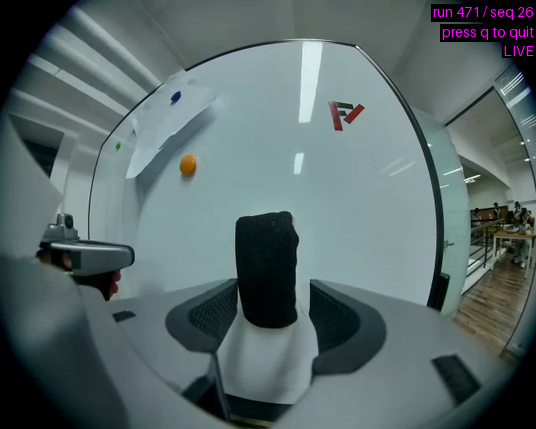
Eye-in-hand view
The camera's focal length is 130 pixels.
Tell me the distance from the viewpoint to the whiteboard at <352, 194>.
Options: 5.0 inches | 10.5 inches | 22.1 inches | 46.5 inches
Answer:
5.0 inches
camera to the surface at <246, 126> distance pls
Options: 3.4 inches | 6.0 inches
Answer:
6.0 inches
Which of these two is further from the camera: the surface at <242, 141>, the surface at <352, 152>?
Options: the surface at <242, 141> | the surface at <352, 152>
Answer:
the surface at <242, 141>
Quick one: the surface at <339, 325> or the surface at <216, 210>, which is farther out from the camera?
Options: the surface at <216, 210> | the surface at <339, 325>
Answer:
the surface at <216, 210>
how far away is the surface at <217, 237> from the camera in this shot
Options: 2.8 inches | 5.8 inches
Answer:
5.8 inches
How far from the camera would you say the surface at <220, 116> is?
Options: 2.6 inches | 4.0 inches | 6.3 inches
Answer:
6.3 inches
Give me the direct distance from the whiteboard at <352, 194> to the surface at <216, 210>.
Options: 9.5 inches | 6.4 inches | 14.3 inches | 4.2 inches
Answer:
6.4 inches
